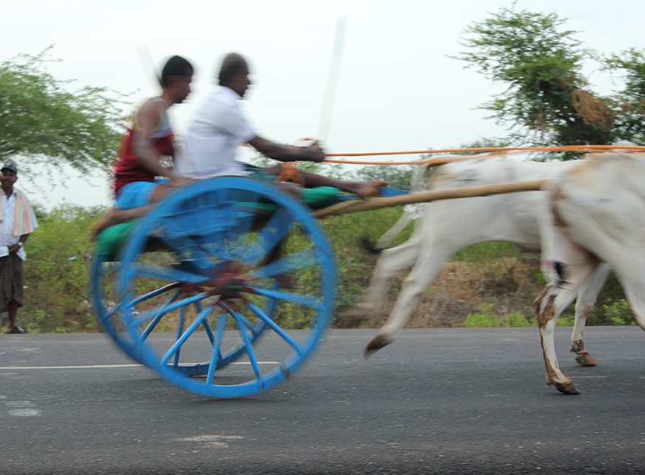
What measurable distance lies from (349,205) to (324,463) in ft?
6.70

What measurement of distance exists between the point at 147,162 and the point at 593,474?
291 centimetres

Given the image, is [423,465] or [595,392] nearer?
[423,465]

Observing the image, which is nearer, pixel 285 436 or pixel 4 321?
pixel 285 436

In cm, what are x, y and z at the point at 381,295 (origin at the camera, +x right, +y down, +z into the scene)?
(47, 46, 705)

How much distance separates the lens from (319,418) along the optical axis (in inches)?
191

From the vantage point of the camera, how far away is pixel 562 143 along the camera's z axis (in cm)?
1400

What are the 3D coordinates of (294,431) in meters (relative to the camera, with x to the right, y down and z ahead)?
(-0.14, 1.00, 4.56)

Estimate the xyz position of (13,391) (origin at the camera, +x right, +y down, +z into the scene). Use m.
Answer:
(-1.97, 0.98, 5.62)

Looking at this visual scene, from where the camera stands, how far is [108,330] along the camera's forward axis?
5.46 meters

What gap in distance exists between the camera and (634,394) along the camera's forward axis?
5750 millimetres

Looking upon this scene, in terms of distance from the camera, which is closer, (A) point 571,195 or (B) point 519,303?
(A) point 571,195

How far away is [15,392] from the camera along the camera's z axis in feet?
18.3

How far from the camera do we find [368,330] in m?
10.1

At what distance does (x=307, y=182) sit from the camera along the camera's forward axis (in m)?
5.77

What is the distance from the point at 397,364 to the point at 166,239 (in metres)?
2.67

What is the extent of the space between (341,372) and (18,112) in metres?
8.56

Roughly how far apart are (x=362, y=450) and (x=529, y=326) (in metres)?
7.89

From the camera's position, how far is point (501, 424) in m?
4.76

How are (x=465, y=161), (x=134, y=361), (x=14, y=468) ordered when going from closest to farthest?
(x=14, y=468) < (x=134, y=361) < (x=465, y=161)

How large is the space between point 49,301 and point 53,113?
2.84m

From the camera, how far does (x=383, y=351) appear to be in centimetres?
784

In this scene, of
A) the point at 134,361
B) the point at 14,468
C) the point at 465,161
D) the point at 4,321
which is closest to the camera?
the point at 14,468
